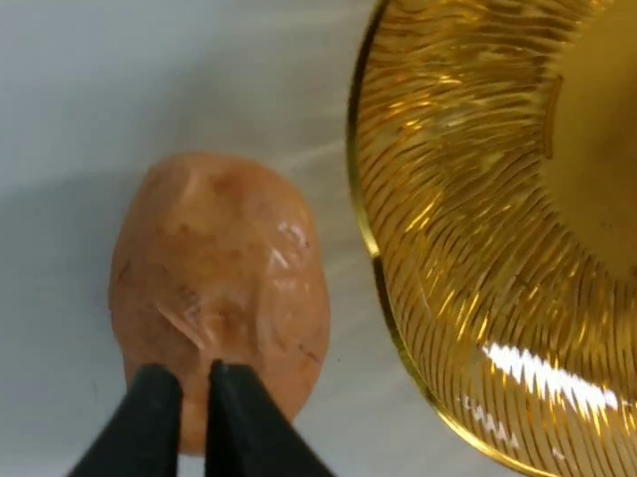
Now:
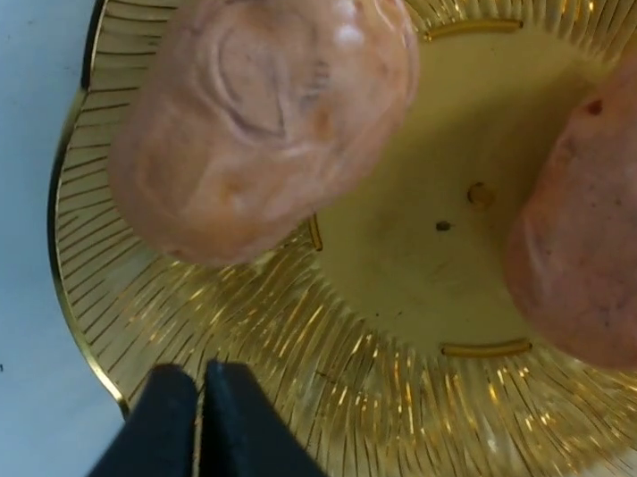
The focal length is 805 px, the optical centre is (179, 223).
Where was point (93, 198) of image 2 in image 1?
[393, 54]
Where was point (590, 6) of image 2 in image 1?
out of view
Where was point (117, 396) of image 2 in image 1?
[371, 253]
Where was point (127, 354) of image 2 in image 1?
[383, 216]
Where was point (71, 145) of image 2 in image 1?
out of view
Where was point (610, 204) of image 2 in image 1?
out of view
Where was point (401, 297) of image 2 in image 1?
[609, 216]
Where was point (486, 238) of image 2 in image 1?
out of view
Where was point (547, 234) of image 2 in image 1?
out of view
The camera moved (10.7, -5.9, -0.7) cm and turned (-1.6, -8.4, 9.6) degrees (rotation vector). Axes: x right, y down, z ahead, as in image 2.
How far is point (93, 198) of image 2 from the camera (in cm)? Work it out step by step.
In image 1: (393, 54)
Lens distortion: small
With the camera's turn undone = (393, 54) rotated by (1.6, 8.4, -9.6) degrees = (491, -24)
Disparity in x = 491 - 93 = 398 px
Pixels from centre = 491 - 179 = 312 px
Depth = (focal length * move right - pixels from centre * move ahead) / disparity = (805 * 10.7 - 312 * (-0.7)) / 398 = (8613.5 - (-218.4)) / 398 = 8831.9 / 398 = 22.2 cm
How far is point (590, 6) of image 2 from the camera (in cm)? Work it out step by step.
In image 1: out of view, so can't triangulate
Depth: about 22.6 cm
